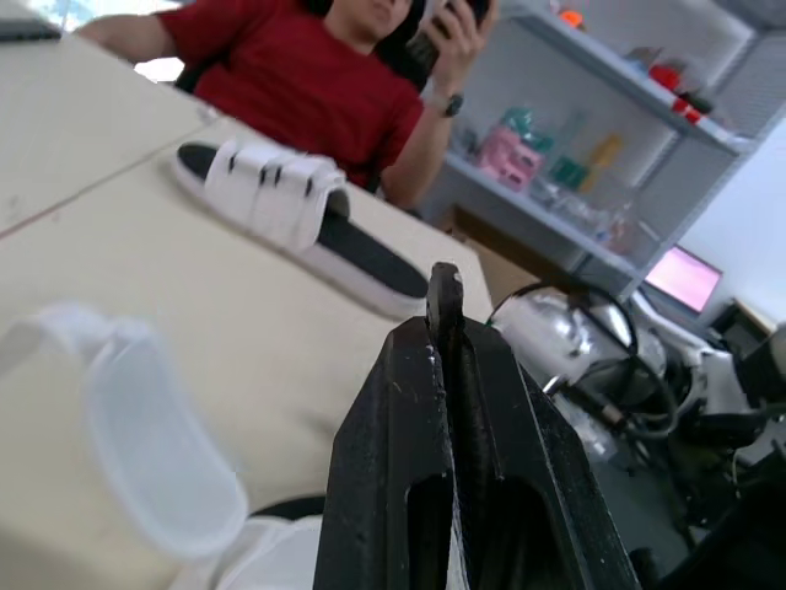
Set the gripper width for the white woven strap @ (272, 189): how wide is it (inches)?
3.9 inches

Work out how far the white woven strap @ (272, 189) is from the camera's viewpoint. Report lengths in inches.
15.8 inches

